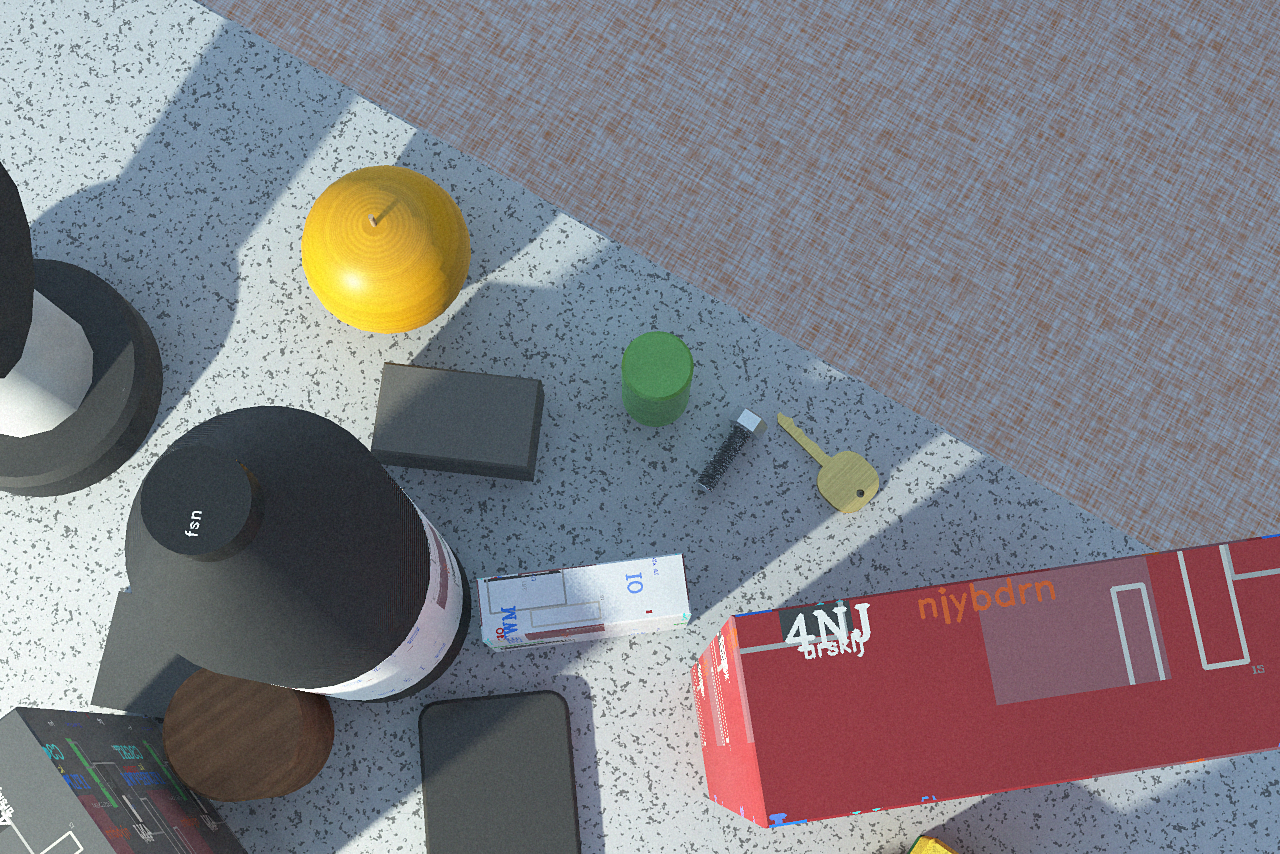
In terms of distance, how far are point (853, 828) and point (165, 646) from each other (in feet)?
1.069

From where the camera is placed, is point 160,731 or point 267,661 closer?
point 267,661

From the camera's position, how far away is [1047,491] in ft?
2.414

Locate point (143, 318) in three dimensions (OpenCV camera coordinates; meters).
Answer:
(-0.239, -0.052, 0.745)

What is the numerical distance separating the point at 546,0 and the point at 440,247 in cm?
101.4

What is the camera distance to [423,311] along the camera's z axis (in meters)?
0.705

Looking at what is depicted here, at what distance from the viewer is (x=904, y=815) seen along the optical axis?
0.704m

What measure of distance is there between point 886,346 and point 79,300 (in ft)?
3.244

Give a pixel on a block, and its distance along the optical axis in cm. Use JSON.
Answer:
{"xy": [458, 421], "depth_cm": 70.6}

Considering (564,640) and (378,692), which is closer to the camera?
(378,692)

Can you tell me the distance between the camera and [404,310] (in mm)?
698

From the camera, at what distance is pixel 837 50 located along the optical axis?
1.629 metres

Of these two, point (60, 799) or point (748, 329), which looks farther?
point (748, 329)

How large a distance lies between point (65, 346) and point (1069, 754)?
462mm

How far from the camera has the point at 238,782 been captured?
63.4 centimetres

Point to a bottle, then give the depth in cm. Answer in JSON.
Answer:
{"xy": [294, 560], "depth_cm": 45.2}

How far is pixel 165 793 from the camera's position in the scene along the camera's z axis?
646mm

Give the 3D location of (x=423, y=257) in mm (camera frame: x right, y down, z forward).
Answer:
(-97, -76, 689)

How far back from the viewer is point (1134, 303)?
5.165 feet
